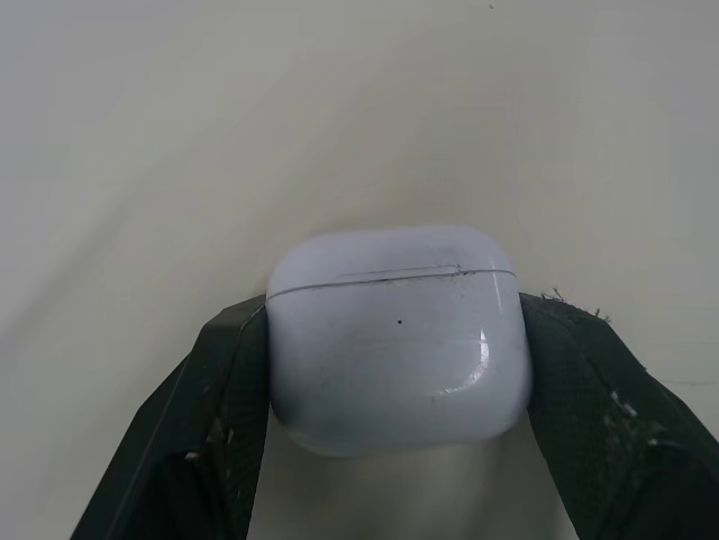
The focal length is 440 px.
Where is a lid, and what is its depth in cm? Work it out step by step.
Location: (418, 252)
Edges: (276, 268), (498, 245)
Size in pixels = √((498 − 276)² + (268 − 245)²) = 223 px
Real size ≈ 4.3 cm
Distance = focal length × real size ÷ size in pixels = 440 × 4.3 ÷ 223 = 8.5 cm
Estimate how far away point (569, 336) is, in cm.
7.5
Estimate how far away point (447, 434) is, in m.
0.077
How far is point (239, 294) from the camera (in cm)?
10.2
